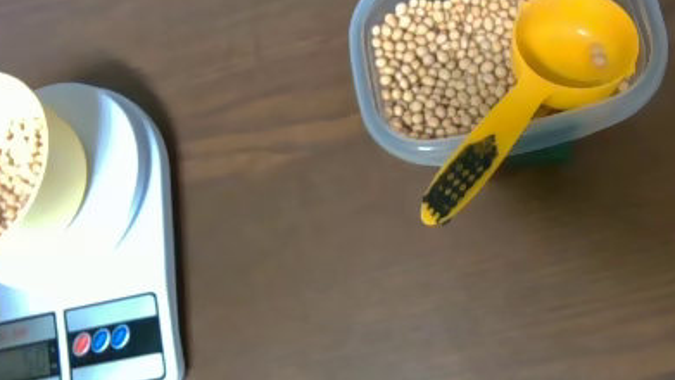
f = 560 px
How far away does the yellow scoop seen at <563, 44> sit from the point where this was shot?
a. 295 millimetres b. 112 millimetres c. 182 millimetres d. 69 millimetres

a

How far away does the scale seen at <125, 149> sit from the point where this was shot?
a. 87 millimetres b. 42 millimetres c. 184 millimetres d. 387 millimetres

d

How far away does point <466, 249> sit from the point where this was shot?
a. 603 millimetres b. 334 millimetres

b

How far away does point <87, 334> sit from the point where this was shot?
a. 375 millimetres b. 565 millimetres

a

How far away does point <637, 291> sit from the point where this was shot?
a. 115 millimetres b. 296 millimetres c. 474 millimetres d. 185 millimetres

b

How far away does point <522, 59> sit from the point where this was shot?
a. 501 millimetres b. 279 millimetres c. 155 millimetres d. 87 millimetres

b

